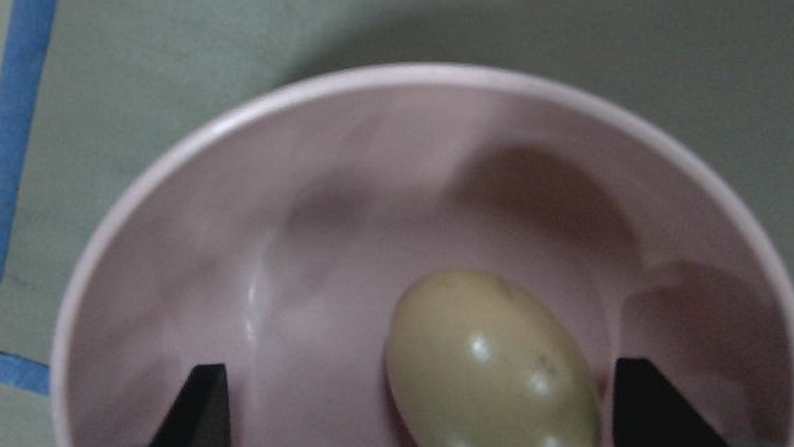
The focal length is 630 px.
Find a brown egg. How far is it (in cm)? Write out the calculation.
Pixel: (492, 383)
Edges: (388, 372), (589, 372)
Span in the image = 589 - 388 = 201 px
Physical span ~ 4.5 cm
Depth = focal length * physical span / span in the image = 630 * 4.5 / 201 = 14.1 cm
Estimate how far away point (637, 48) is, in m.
0.146
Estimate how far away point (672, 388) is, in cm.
12.7
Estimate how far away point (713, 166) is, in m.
0.153
